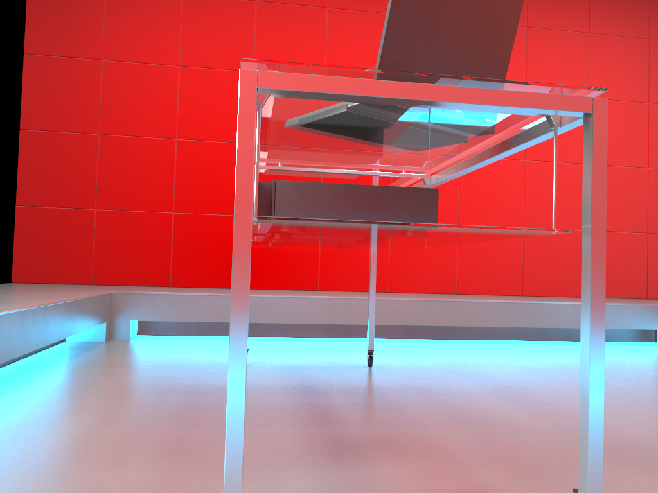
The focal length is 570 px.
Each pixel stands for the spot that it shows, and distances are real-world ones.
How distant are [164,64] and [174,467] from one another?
10.8 ft

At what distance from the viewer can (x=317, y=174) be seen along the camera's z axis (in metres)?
1.70

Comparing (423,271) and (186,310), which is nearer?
(186,310)

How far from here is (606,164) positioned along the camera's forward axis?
0.86 m

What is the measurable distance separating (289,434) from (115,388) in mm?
746

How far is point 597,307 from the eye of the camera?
84 cm

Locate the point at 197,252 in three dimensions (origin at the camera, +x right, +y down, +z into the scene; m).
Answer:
(-0.89, 0.04, 3.84)

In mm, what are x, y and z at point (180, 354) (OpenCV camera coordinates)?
(-664, 485, 2553)

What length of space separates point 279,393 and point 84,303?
1139 mm

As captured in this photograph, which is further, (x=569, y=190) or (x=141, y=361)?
(x=569, y=190)

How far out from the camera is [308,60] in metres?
4.00

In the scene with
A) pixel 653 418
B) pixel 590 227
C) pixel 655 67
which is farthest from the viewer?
pixel 655 67

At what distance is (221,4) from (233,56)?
0.37 metres

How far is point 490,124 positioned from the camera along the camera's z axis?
107cm

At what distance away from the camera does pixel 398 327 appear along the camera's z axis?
3.41m

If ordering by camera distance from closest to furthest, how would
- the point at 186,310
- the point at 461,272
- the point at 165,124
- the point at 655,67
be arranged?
the point at 186,310, the point at 165,124, the point at 461,272, the point at 655,67

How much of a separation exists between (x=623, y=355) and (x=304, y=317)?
1.69 meters

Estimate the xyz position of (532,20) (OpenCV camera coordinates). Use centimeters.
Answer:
(152, -168, 425)

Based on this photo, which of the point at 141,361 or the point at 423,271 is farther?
the point at 423,271

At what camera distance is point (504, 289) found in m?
4.14

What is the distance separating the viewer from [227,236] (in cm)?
387

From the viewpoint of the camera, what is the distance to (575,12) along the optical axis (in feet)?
14.1

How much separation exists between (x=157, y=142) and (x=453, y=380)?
2.64m
